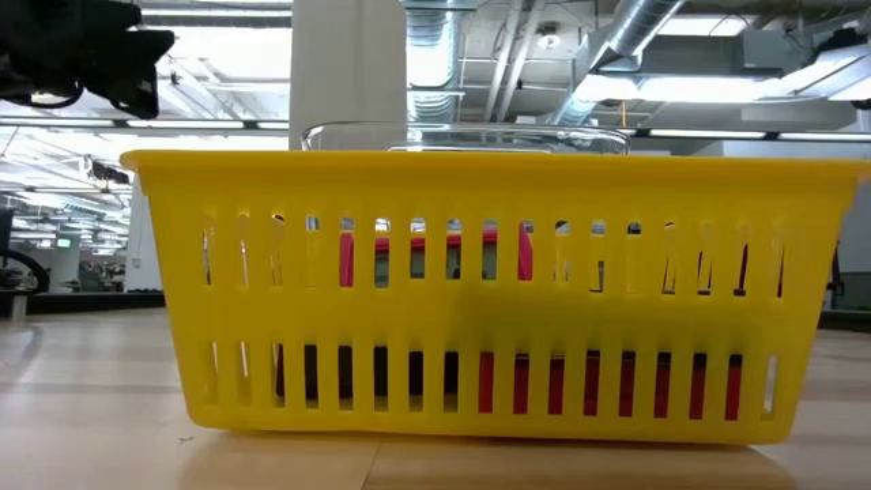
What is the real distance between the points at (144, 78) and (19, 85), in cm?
10.1
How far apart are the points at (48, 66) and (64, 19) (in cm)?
3.4
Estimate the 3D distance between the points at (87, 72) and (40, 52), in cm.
6.9
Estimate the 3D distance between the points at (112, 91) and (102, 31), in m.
0.069
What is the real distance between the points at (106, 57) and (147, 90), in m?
0.067
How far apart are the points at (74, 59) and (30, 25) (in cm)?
6.2
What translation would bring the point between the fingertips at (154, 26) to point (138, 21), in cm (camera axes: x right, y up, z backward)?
-0.1, -0.4, 1.7
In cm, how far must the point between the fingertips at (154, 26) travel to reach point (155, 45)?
1.9
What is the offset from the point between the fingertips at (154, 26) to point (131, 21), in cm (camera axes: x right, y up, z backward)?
-0.4, -0.5, 1.9
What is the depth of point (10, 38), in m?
0.283
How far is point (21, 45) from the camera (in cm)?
28.9
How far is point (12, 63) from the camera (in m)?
0.312
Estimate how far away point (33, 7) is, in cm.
29.9
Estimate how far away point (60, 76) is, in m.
0.347
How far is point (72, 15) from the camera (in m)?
0.301
